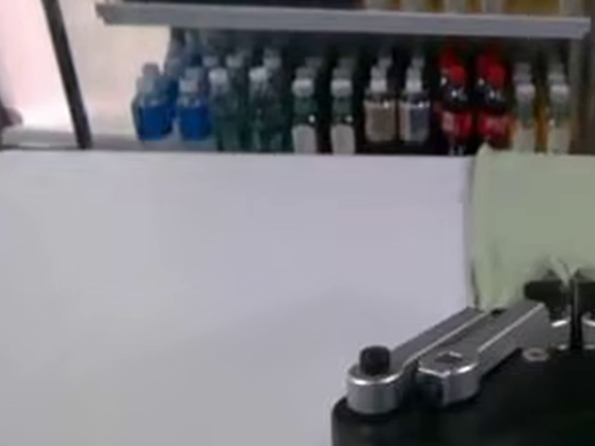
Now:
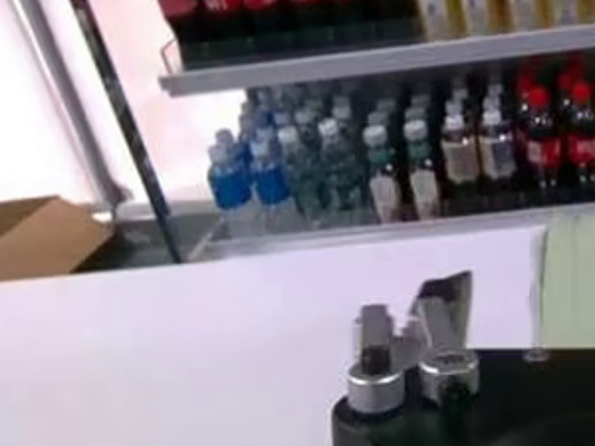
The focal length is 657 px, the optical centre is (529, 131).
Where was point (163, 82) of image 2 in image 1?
[100, 9]
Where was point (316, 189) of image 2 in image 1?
[238, 130]
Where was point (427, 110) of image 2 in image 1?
[353, 71]
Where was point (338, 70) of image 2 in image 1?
[275, 23]
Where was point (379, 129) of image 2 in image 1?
[307, 83]
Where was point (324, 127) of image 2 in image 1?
[254, 74]
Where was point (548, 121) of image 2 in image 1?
[463, 96]
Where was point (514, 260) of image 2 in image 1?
[450, 172]
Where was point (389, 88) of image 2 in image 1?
[318, 47]
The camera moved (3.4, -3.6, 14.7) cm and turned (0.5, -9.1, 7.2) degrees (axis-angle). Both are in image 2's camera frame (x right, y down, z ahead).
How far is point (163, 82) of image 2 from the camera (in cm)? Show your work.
In image 1: (100, 9)
Lens distortion: too large to triangulate
Estimated depth ≈ 110.0 cm
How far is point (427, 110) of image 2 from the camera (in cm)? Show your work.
In image 1: (353, 71)
Lens distortion: small
With the camera's turn undone = (353, 71) rotated by (-0.5, 9.1, -7.2) degrees = (455, 94)
Shift in x = 455 - 427 = 28 px
Pixels from centre = 455 - 529 = -74 px
Depth = (focal length × move right - pixels from centre × move ahead) / shift = (657 × 3.4 - (-74) × 14.7) / 28 = (2233.8 - (-1087.8)) / 28 = 3321.6 / 28 = 118.6 cm
